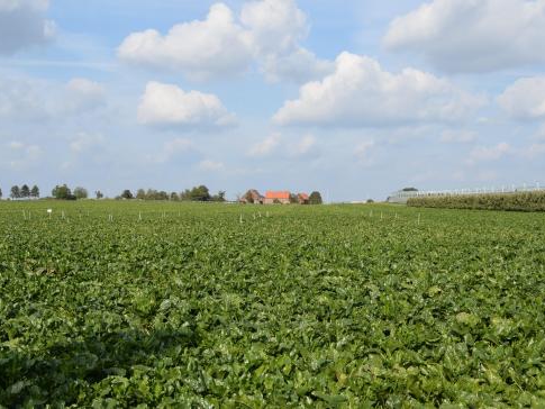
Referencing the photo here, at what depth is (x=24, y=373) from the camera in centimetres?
628

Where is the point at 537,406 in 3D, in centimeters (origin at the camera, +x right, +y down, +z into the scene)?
(279, 212, 544)

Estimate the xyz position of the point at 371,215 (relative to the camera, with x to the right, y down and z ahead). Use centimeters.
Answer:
(983, 107, 5187)

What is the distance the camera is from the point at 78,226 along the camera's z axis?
111 feet

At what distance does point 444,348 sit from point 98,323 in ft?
16.9

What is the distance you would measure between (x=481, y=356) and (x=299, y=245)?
12256mm

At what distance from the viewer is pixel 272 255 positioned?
16.1 metres

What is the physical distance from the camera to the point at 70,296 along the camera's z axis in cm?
1045

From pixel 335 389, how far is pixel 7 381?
3.76 metres

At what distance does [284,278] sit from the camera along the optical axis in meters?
12.1

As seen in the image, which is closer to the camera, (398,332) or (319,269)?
(398,332)

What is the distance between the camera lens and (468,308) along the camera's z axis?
8942 millimetres

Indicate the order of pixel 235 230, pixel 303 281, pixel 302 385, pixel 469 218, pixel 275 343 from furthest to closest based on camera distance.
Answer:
pixel 469 218 > pixel 235 230 > pixel 303 281 > pixel 275 343 > pixel 302 385

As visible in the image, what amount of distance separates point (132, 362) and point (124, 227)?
1064 inches

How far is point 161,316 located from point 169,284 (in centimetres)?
279

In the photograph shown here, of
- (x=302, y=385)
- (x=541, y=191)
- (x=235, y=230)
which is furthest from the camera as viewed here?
(x=541, y=191)

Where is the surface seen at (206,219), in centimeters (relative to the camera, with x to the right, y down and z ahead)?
(-571, 131, 4534)

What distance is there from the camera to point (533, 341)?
7.21m

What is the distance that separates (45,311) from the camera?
8.94 meters

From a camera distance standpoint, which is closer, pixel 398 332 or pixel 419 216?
pixel 398 332

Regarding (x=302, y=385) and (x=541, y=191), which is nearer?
(x=302, y=385)

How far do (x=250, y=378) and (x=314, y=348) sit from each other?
51.9 inches

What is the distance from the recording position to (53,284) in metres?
11.6
